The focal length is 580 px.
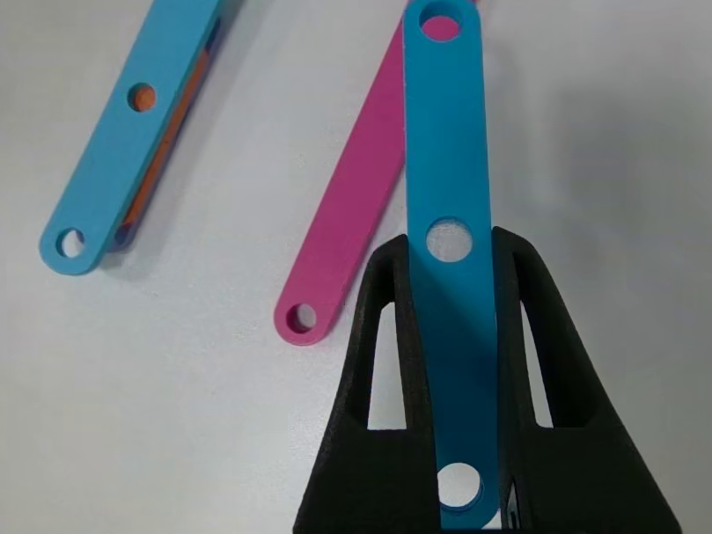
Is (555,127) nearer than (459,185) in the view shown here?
No

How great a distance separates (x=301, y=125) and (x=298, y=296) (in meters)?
0.055

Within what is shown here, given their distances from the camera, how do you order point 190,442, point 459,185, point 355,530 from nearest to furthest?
point 355,530
point 459,185
point 190,442

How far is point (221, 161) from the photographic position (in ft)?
0.625

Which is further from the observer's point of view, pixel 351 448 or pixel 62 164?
pixel 62 164

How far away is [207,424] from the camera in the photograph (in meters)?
0.184

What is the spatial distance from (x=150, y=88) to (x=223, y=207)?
4.3 centimetres

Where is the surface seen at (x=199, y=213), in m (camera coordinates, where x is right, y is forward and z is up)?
(-0.050, 0.190, 0.017)

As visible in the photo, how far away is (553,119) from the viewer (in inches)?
6.79

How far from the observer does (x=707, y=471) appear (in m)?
0.156

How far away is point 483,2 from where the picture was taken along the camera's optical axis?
17.9 centimetres

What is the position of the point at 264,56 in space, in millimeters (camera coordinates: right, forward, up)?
(-29, 191, 68)

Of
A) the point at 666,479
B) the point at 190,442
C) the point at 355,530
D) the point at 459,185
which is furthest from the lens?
the point at 190,442

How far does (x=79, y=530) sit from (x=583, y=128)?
203 mm

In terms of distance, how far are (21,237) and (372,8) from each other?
13.9 cm

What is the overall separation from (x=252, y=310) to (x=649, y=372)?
12.2 centimetres

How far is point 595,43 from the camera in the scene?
0.564ft

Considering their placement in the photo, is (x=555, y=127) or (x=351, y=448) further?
(x=555, y=127)

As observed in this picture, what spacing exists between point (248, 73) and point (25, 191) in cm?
8.5

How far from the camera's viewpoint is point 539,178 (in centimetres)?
17.2

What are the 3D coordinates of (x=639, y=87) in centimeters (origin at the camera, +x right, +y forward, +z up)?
(8.7, 16.9, 5.5)

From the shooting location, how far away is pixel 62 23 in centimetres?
20.5

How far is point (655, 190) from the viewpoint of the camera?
0.542ft
